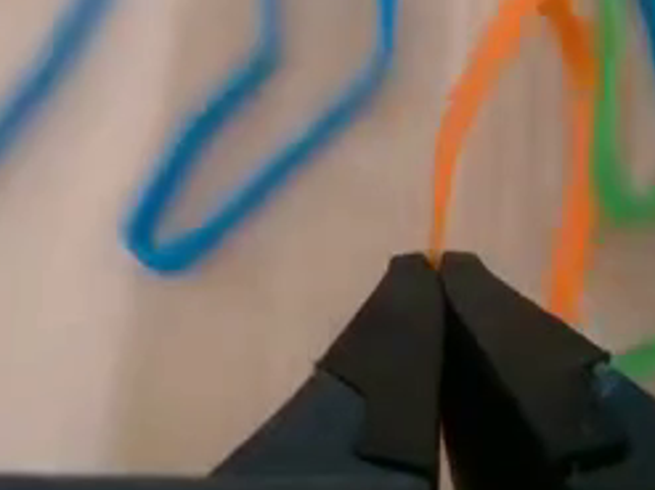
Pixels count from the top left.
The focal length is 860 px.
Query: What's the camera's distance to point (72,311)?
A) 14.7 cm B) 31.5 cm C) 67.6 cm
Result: A)
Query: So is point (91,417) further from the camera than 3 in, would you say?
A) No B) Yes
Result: B)
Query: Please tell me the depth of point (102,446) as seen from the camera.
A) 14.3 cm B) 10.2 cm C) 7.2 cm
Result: A)
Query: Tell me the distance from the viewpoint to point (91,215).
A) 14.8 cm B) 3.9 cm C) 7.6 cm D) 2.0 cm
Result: A)
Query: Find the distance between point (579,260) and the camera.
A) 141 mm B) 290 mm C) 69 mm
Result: A)
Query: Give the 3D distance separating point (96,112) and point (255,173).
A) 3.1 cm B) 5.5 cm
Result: A)
